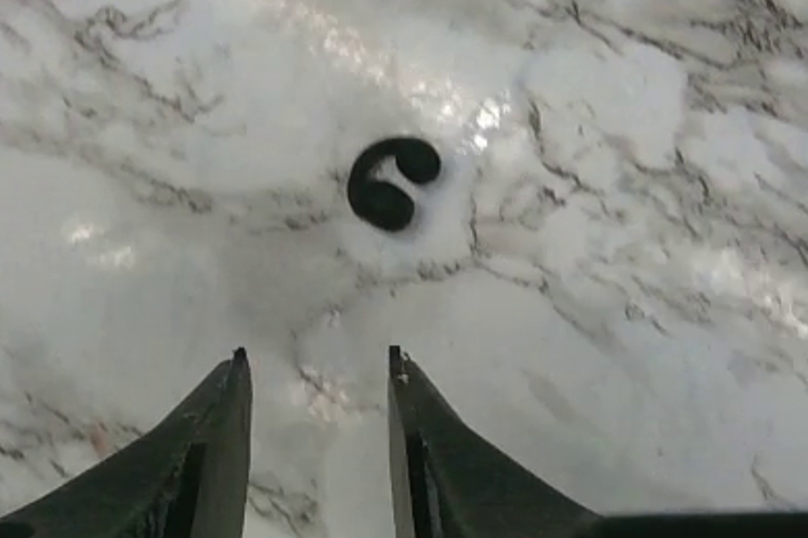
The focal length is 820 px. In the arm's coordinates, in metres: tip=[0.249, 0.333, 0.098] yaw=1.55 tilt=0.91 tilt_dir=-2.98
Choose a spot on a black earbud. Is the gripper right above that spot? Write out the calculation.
Black earbud: pixel (380, 203)
Going straight down, the gripper lands at: (394, 349)
Offset right in the image ≈ -0.002 m
Offset up in the image ≈ 0.040 m
Image right, in the arm's axes = (cos(yaw), sin(yaw)) = (cos(1.55), sin(1.55)) = (0.021, 1.000)
Image up, in the arm's axes = (-sin(yaw), cos(yaw)) = (-1.000, 0.021)
Move = offset right × image right + offset up × image up = -0.002 × (0.021, 1.000) + 0.040 × (-1.000, 0.021) = (-0.040, -0.001) m
New position = tip + move = (0.249, 0.333) + (-0.040, -0.001) = (0.209, 0.332) m
Distance to move = √((-0.040)² + (-0.001)²) = 0.040 m
Lined up (within 0.02 m)? 0.040 ≥ 0.02, so no
